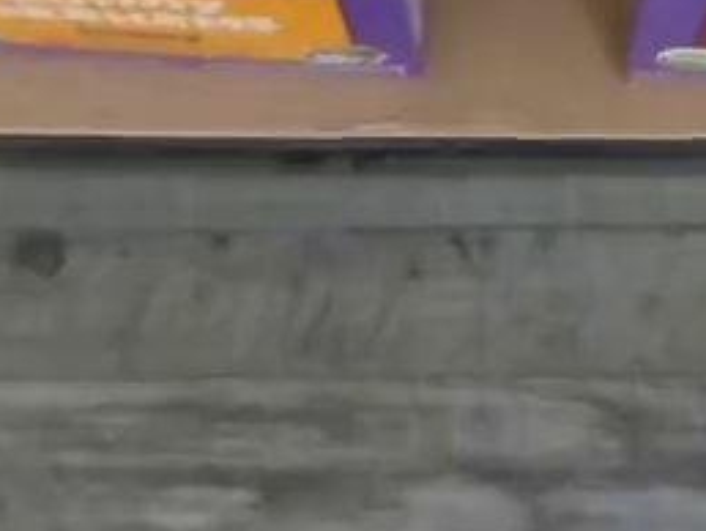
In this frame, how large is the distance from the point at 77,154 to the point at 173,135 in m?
0.079

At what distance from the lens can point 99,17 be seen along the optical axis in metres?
0.419

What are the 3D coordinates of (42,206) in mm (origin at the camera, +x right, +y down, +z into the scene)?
(-97, -18, 539)

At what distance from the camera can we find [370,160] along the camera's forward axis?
53.1 centimetres

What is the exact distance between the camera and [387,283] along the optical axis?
525mm

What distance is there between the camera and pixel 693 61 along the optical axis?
43.5 cm

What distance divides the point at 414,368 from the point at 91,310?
0.338 ft

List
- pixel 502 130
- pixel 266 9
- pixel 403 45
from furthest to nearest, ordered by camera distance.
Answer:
1. pixel 502 130
2. pixel 403 45
3. pixel 266 9

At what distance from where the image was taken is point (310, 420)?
521mm

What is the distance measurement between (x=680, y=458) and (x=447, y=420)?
0.244ft

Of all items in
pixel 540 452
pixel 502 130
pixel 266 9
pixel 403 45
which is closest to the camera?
pixel 266 9

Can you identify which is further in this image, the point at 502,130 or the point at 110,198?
the point at 110,198

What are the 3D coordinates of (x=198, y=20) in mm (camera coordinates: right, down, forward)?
(-37, -59, 412)

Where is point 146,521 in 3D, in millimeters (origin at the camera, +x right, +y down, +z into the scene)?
(-64, 80, 521)

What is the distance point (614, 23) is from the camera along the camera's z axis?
1.513 ft

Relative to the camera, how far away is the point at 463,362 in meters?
0.519

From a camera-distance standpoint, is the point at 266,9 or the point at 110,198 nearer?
the point at 266,9

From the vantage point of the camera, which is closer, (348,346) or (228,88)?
(228,88)

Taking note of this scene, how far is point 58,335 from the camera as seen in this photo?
0.532m

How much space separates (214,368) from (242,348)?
10 millimetres

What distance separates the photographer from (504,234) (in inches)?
20.64

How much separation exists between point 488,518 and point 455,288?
0.241 ft

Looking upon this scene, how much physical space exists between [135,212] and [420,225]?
9.0 centimetres
